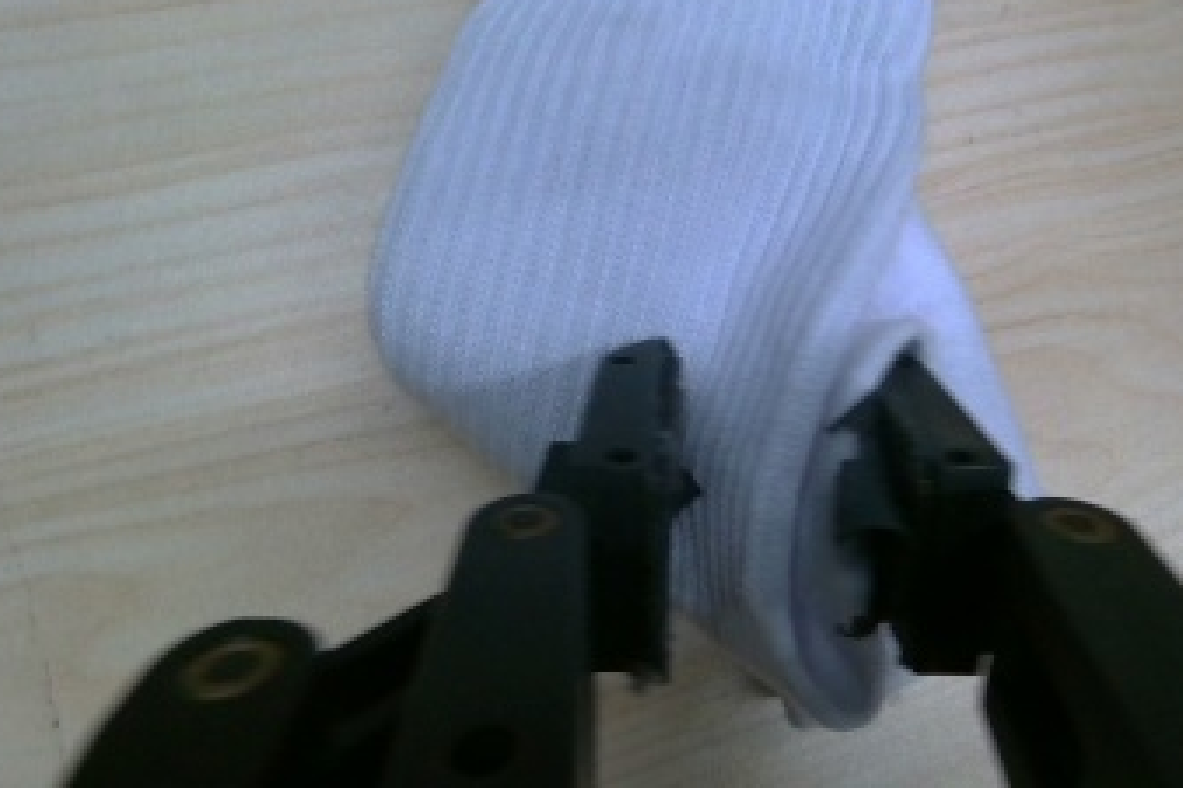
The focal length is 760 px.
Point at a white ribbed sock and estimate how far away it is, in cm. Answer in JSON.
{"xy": [656, 190], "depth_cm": 9.8}
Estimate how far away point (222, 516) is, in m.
0.113
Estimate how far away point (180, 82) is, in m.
0.121
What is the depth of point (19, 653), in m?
0.107
